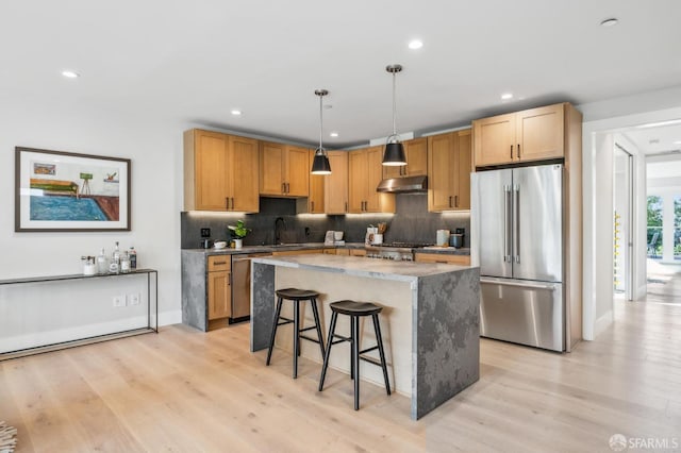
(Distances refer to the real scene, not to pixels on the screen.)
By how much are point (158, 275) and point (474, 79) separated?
4.09 m

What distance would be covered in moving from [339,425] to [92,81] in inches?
139

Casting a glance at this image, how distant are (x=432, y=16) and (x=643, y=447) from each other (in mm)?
2759

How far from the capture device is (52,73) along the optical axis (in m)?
3.40

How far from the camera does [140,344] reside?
4148 mm

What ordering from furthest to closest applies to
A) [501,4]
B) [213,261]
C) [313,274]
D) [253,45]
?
[213,261]
[313,274]
[253,45]
[501,4]

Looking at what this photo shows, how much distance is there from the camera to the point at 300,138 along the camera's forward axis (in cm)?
605

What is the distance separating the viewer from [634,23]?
2557 mm

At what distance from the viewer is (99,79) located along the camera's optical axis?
138 inches

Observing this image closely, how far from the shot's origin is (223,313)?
4758 mm

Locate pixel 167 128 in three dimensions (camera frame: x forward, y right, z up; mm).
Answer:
(4930, -2128, 1211)

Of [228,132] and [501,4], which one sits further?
[228,132]

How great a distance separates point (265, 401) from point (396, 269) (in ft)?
4.24

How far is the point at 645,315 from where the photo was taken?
17.7ft

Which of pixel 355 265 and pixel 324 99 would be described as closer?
pixel 355 265

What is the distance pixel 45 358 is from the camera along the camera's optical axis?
3.71m

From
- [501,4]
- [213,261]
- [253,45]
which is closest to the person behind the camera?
[501,4]

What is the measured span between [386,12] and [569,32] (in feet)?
4.19

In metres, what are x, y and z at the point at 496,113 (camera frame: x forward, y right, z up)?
(4.60, 1.79, 1.30)

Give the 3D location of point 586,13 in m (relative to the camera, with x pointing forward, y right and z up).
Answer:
(2.43, 1.49, 1.29)

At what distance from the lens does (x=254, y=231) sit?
5.76 metres

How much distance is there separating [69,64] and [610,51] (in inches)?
164
